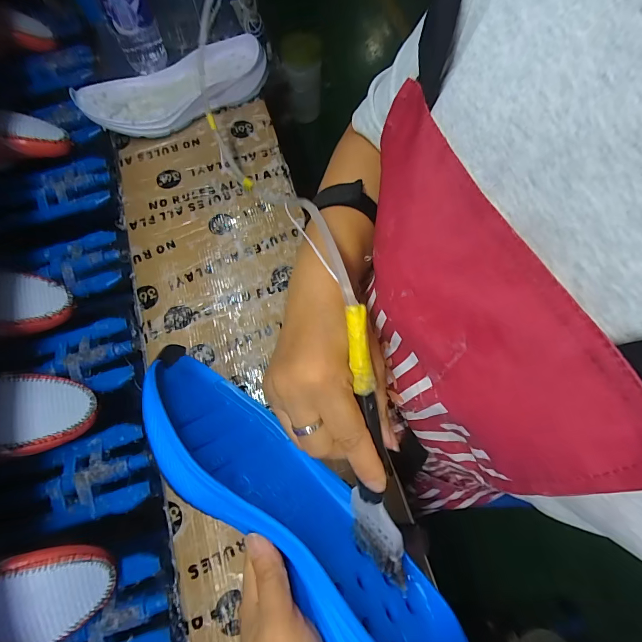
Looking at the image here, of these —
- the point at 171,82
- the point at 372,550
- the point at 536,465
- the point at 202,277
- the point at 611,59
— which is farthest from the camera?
the point at 171,82

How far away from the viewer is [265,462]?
0.275 meters

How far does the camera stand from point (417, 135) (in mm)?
195

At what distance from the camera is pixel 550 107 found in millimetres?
148

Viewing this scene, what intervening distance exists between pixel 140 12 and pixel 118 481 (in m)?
0.648

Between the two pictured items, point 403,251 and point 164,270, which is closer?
point 403,251

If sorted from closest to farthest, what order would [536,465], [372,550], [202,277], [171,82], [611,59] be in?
[611,59], [536,465], [372,550], [202,277], [171,82]

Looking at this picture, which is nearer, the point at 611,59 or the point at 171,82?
the point at 611,59

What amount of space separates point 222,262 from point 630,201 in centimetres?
40.3

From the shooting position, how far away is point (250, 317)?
429 mm

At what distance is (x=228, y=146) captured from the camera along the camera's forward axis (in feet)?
1.710

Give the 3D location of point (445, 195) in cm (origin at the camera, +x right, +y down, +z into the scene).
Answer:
(6.3, -6.3, 17.8)

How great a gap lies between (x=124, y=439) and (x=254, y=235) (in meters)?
0.297

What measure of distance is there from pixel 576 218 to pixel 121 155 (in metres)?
0.582

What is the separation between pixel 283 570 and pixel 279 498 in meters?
0.044

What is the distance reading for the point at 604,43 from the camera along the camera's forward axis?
0.435 feet

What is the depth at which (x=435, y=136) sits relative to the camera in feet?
0.599

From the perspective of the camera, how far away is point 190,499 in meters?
0.227

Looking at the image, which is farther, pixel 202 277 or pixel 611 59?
pixel 202 277

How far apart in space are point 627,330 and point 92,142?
73.3 centimetres

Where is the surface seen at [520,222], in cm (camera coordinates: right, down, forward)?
(9.0, -4.5, 16.1)

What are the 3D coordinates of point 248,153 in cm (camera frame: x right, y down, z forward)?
(-10.9, -25.0, 51.7)

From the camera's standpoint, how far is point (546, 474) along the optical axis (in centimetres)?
16.8
